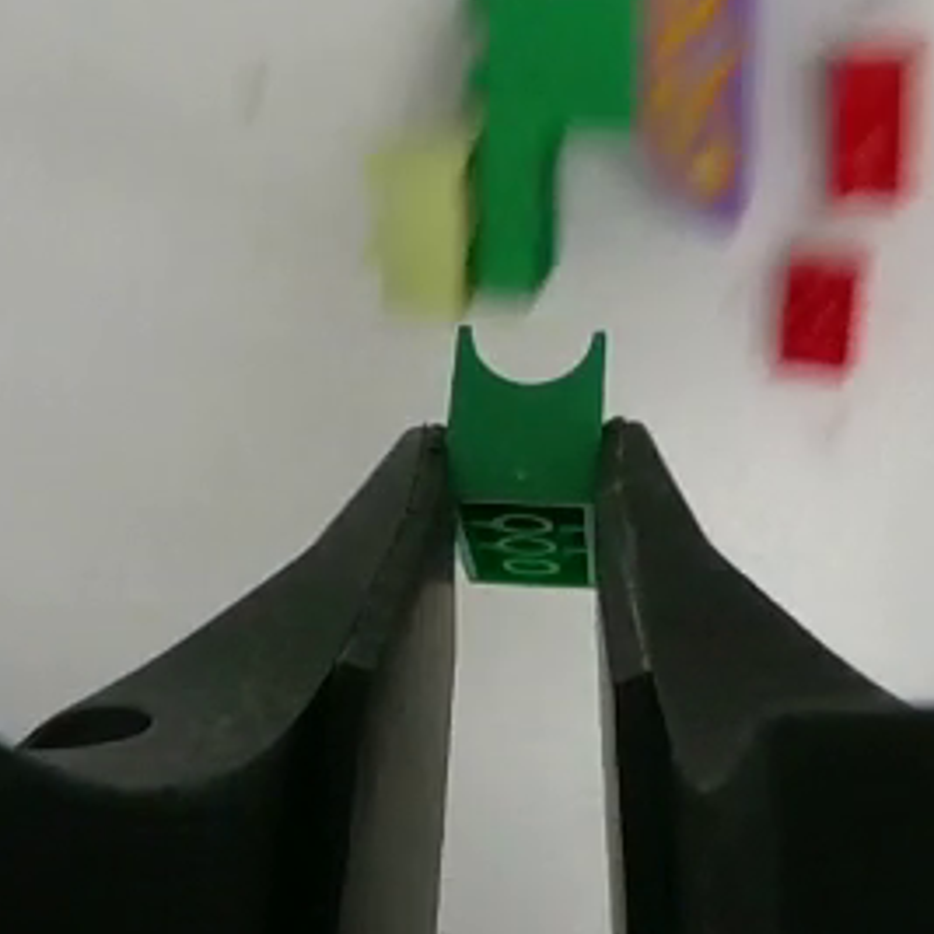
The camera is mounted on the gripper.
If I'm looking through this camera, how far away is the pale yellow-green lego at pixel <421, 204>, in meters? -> 0.24
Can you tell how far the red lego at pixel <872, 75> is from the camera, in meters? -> 0.26
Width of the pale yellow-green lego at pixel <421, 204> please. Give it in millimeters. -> 17
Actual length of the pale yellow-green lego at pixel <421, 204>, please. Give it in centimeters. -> 3
